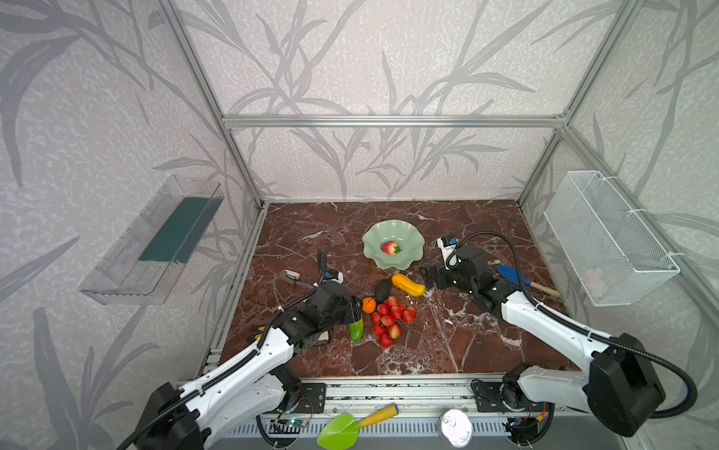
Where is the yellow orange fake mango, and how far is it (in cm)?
(416, 290), 92.4 cm
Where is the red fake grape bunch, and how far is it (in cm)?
(389, 316), 83.8 cm
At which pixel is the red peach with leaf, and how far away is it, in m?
(391, 248), 1.030 m
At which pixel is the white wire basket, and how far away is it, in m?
(602, 261), 0.803 m
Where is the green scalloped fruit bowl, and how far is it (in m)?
(407, 237), 1.083 m
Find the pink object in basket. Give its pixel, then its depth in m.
(593, 279), 0.752 m
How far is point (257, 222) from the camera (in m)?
1.206
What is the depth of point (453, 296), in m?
0.954
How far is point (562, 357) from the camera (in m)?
0.492
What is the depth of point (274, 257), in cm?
105.2
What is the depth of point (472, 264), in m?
0.641
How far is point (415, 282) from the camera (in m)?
0.969
